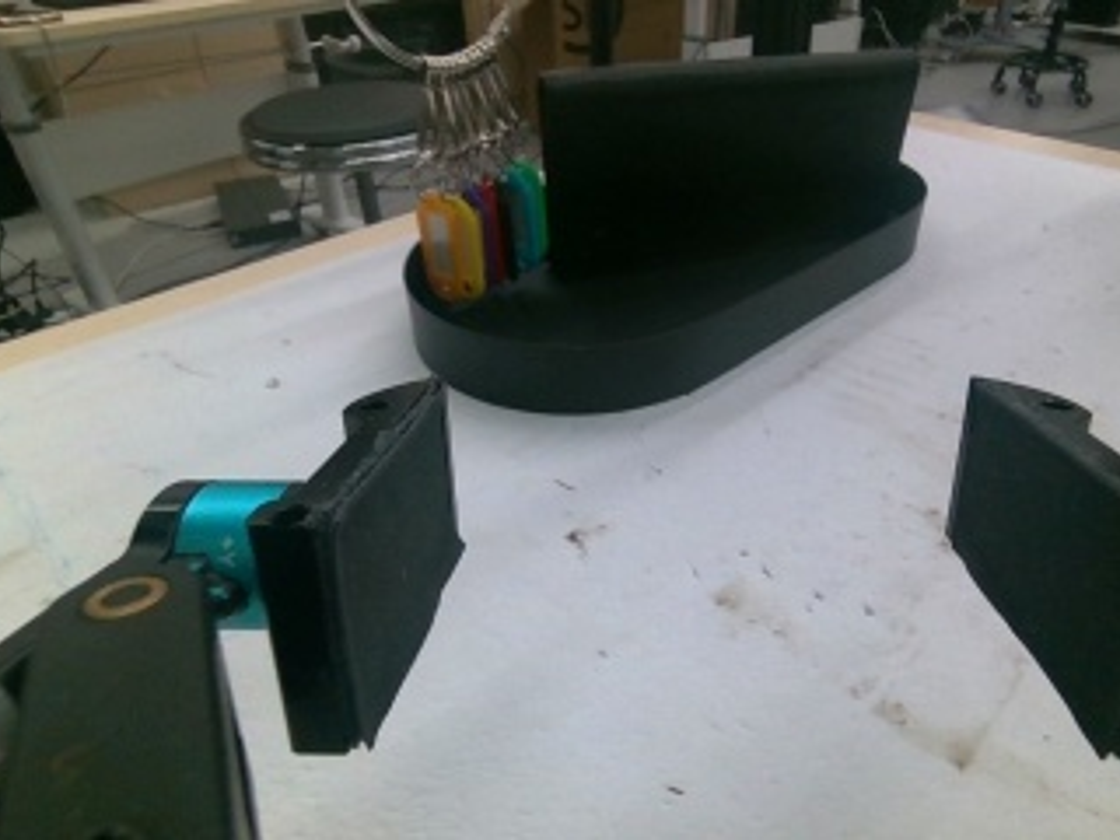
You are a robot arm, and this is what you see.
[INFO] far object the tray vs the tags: The tags
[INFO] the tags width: 5 cm
